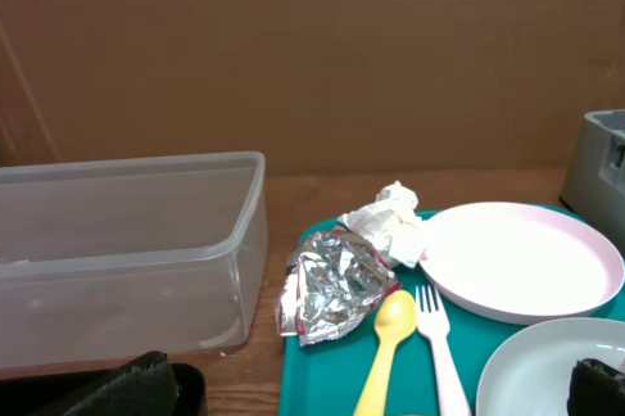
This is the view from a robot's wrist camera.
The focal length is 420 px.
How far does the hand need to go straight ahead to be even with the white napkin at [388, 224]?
Around 26.9 cm.
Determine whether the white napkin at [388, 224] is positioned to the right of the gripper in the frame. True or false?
True.
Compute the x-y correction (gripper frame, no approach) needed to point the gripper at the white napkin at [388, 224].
Right by 1.3 cm, down by 9.1 cm.
